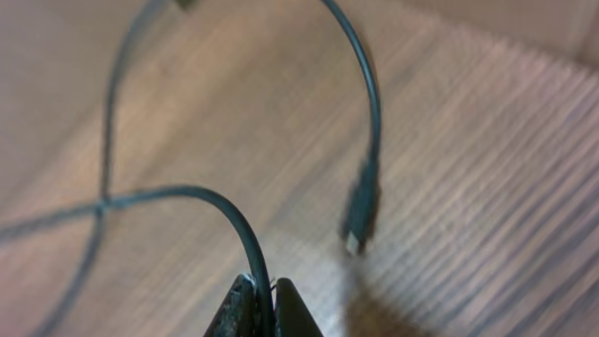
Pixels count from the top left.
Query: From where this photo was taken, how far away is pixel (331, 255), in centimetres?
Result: 15.6 cm.
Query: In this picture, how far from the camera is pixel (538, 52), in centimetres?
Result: 15.5 cm.
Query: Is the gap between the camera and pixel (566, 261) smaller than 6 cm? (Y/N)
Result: N.
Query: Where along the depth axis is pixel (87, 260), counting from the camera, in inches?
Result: 7.9 in.
